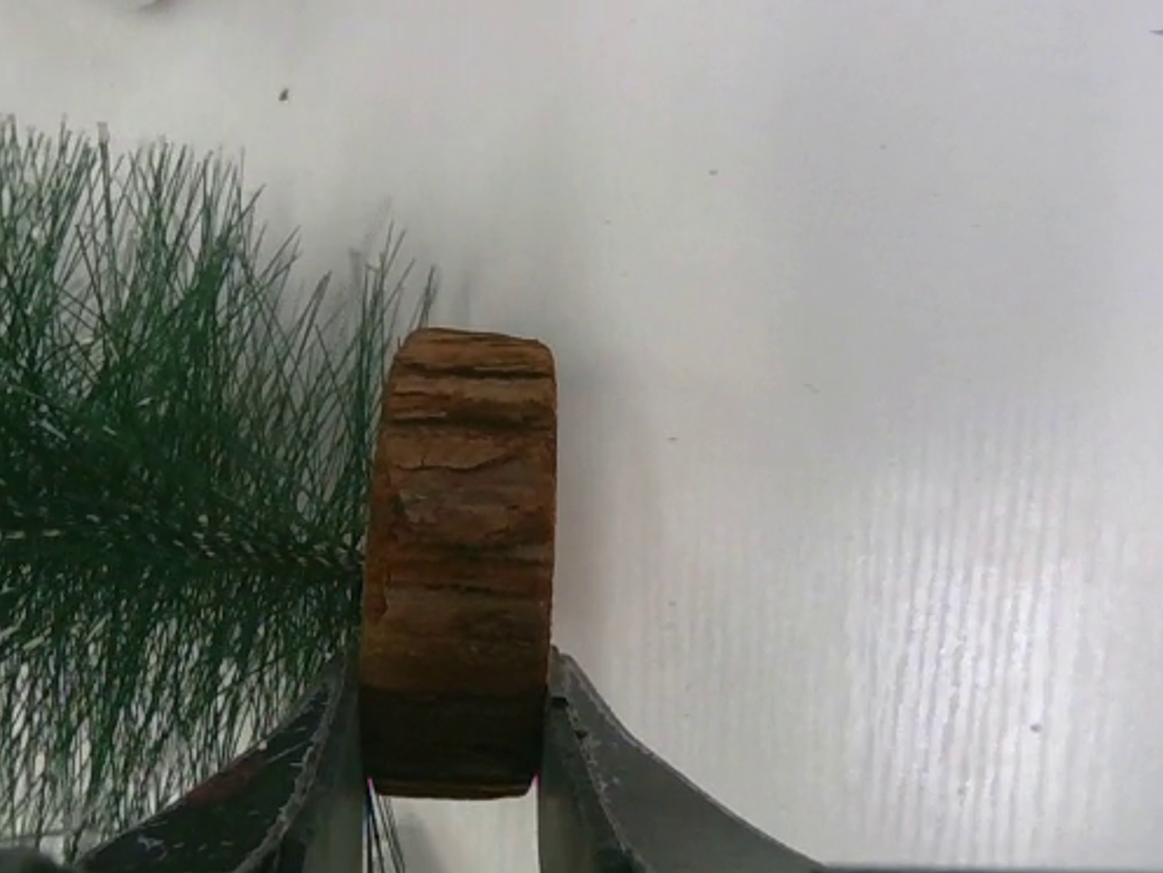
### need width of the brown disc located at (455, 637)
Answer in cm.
Approx. 2.5 cm.

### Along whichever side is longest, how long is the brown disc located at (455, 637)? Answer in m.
Approx. 0.069 m.

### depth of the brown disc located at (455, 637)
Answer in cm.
Approx. 12.1 cm.

